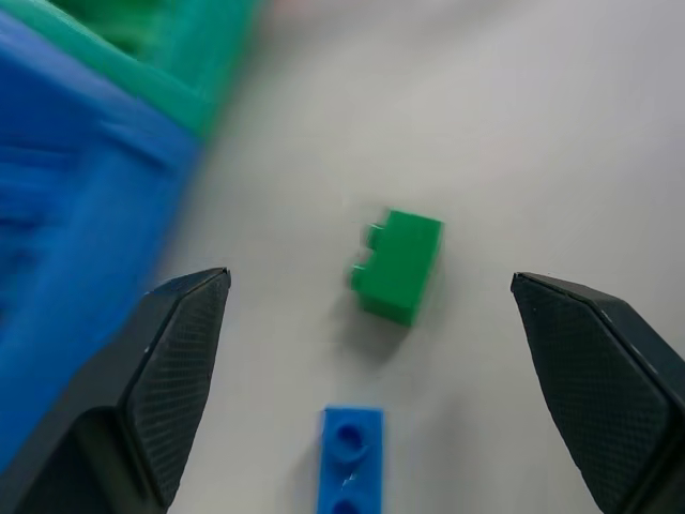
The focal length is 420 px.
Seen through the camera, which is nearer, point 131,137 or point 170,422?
point 170,422

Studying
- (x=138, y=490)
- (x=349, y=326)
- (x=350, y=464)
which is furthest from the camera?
(x=349, y=326)

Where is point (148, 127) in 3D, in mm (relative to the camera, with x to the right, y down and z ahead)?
(-67, -45, 145)

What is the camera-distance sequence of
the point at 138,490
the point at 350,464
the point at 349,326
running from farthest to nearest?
the point at 349,326
the point at 350,464
the point at 138,490

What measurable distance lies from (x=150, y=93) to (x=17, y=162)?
0.233ft

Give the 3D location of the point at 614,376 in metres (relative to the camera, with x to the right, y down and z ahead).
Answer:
(0.044, 0.019, 0.067)

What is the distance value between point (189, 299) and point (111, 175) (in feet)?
0.267

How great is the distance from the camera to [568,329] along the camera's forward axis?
0.260 ft

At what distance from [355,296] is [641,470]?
10.2 centimetres

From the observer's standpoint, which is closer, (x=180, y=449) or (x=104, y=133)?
(x=180, y=449)

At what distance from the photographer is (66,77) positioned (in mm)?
135

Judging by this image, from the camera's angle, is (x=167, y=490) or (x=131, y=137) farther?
(x=131, y=137)

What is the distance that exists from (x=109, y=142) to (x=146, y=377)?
0.104 meters

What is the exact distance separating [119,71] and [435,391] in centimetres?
14.9

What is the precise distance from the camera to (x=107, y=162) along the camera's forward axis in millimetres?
134

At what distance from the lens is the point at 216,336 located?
3.69 inches

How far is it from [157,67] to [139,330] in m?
0.123

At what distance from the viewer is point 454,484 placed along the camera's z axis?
11.2 centimetres

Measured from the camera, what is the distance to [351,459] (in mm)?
116

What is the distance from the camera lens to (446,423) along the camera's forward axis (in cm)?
12.4

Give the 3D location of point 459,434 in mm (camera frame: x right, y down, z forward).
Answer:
(34, 50, 120)

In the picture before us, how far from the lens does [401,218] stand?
0.478 feet

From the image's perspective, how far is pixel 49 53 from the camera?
13.5 centimetres
